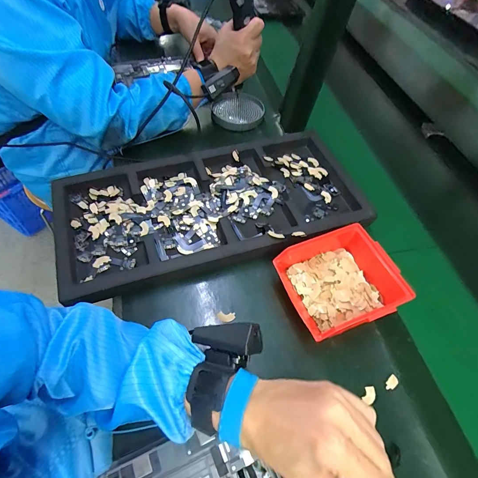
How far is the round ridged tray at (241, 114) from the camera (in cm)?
65.3
